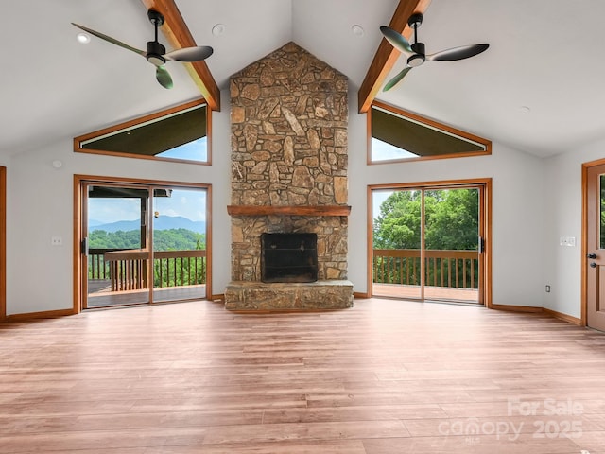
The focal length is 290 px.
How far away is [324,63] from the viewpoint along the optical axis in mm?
5113

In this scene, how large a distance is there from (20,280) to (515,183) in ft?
24.9

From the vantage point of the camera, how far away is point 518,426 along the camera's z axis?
1858mm

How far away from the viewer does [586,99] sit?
306 centimetres

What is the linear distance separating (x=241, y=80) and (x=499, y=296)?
5.64 metres

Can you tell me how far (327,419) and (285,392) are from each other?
1.40ft

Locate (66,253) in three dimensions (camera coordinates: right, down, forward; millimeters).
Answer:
(-3576, 394, 4383)

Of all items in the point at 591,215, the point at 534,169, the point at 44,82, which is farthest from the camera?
the point at 534,169

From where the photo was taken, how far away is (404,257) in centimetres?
551

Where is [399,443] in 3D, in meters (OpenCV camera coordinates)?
(0.57, 1.28, 1.71)

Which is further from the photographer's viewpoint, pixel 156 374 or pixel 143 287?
pixel 143 287

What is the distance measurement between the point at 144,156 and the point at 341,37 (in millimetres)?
3635

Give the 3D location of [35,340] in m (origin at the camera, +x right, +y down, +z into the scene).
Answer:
(-3.06, 1.30, 3.31)

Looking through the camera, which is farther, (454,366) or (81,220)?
(81,220)

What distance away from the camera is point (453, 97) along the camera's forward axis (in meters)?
4.05

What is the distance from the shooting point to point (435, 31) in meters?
3.14

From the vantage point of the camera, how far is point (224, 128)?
5230 mm

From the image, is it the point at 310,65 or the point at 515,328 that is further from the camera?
the point at 310,65

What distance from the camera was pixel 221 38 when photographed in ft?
13.2

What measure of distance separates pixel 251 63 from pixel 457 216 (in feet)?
14.7

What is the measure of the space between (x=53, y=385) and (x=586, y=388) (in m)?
4.26

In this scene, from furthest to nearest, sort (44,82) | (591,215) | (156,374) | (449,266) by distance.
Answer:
(449,266) > (591,215) > (44,82) > (156,374)

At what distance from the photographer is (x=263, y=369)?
2.59 meters
